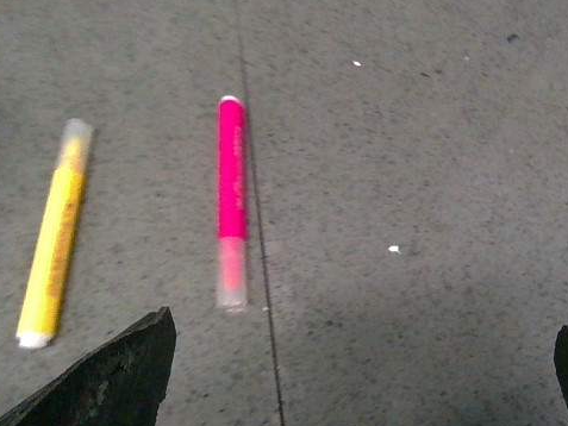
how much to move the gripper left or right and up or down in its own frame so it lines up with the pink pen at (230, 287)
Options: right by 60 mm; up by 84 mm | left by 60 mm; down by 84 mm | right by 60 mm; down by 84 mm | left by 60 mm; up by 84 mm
left by 60 mm; down by 84 mm
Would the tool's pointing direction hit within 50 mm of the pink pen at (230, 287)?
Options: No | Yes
No
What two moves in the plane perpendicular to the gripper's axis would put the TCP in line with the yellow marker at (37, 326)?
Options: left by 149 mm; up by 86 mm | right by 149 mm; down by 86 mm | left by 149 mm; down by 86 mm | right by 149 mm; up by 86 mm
left by 149 mm; down by 86 mm
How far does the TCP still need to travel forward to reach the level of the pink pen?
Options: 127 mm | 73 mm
127 mm
